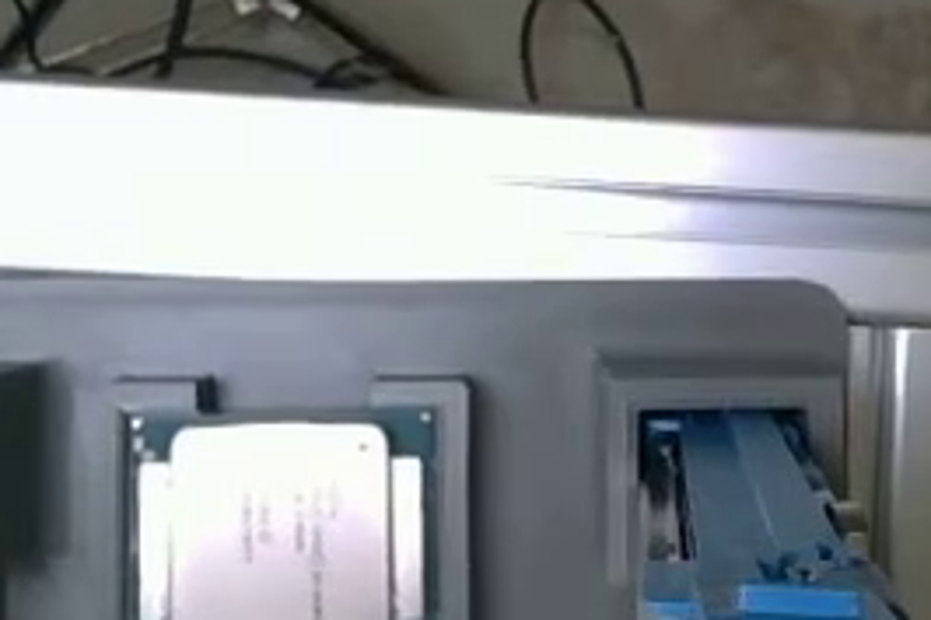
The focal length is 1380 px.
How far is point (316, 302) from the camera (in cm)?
25.4
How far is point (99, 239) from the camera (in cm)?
25.6
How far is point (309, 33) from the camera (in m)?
1.026
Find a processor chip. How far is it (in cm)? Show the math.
Position in the image: (281, 541)
Edge pixels: (169, 550), (393, 538)
Apparent size = sqrt((393 - 169)**2 + (550 - 538)**2) = 224 px
Real size ~ 3.8 cm
Depth = focal length * real size / apparent size = 1380 * 3.8 / 224 = 23.4 cm
